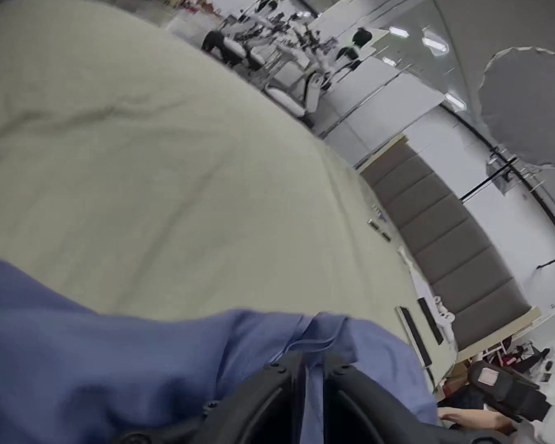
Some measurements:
What is the distance between the camera and pixel (x=493, y=267)?
1. 55.9 inches
2. 37.8 inches
3. 25.5 inches
4. 82.7 inches
3
Depth comparison between pixel (x=216, y=162) and pixel (x=379, y=155): which is farther?
1. pixel (x=216, y=162)
2. pixel (x=379, y=155)
2
I want to know how far pixel (x=264, y=54) is from the camera.
1. 439.1 inches
2. 272.5 inches
3. 707.5 inches
4. 169.1 inches
4
For this image, determine the depth of pixel (x=338, y=132).
1. 130.8 inches
2. 63.3 inches
1
Is pixel (x=176, y=256) nearer than 4 inches to the camera or not?
1. No
2. Yes
1
From the viewpoint of this shot, is pixel (x=205, y=279) under 4 inches away?
1. Yes
2. No
2
How far from pixel (x=176, y=256) is pixel (x=379, y=155)?
1. 19.6 inches
2. 53.9 inches
3. 38.5 inches
4. 27.5 inches
2
What distance separates pixel (x=205, y=279) from pixel (x=493, y=267)?
1. 84.5 inches
2. 40.7 inches
2
